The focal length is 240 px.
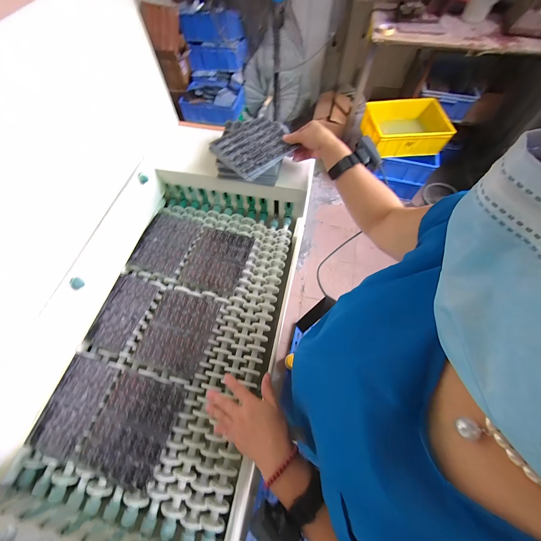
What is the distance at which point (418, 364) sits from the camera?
0.20m

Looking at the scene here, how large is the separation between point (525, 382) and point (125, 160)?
865 mm

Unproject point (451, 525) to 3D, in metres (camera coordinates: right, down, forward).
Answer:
(0.111, 0.156, 0.148)

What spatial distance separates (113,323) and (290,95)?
226.4 centimetres

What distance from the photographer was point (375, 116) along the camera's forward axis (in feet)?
5.48

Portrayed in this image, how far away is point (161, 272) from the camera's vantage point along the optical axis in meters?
0.61

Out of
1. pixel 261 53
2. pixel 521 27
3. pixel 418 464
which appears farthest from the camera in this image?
pixel 261 53

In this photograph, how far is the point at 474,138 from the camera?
5.839 ft

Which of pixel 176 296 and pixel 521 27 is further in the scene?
pixel 521 27

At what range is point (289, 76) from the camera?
186.0cm

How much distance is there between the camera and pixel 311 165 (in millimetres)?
617

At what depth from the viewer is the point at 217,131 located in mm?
716

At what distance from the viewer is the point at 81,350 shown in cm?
53.3

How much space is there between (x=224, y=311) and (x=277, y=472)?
32.4cm

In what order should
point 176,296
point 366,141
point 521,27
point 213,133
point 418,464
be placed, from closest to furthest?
point 418,464, point 366,141, point 176,296, point 213,133, point 521,27

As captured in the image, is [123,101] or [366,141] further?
[123,101]

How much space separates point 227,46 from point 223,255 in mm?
2284

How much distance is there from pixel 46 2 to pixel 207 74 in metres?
2.14

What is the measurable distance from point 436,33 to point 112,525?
7.231 feet

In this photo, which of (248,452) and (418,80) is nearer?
(248,452)

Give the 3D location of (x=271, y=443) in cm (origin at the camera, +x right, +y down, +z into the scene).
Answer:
(0.1, 24.1, 33.7)

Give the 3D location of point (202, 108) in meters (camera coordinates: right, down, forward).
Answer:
(-0.581, -1.382, 2.060)

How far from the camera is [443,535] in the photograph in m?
0.15
